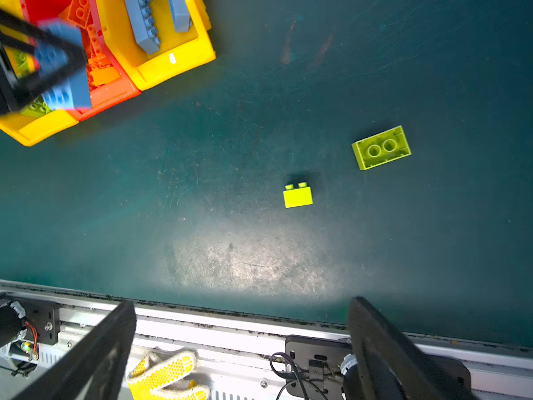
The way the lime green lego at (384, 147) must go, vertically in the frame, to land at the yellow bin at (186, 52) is up.
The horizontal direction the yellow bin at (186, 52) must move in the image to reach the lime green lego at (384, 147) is right.
